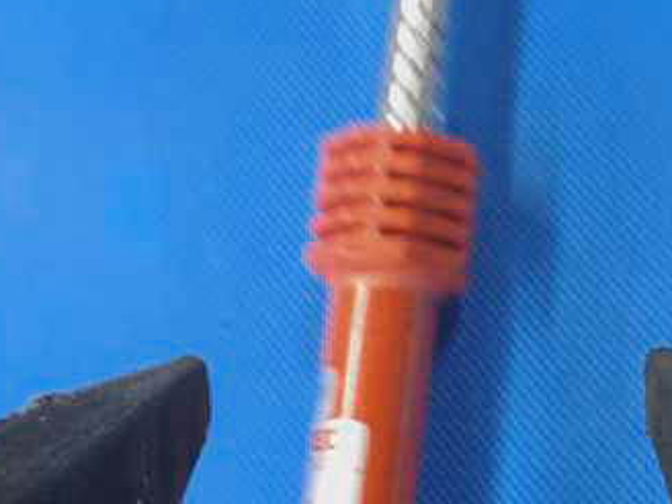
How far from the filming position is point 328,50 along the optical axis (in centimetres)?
22.0

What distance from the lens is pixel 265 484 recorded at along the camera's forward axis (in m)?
0.198

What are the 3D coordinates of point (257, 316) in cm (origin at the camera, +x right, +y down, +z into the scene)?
(-1.2, 1.0, 20.7)

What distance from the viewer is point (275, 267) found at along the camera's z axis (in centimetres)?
21.0

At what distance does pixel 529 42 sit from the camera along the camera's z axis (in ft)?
0.689

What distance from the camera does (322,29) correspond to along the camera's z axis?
0.725 feet

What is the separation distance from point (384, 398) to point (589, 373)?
0.107 ft

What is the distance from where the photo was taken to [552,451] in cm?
18.8

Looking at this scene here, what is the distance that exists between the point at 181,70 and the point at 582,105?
0.066 m

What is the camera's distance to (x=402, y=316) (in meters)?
0.182

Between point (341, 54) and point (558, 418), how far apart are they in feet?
0.231

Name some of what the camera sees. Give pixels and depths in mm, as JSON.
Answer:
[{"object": "soldering iron", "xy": [369, 492], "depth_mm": 175}]

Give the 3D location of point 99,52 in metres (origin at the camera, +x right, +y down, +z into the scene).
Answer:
(-0.039, -0.033, 0.226)

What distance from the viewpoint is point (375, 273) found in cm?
18.2

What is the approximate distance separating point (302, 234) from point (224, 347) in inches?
0.85
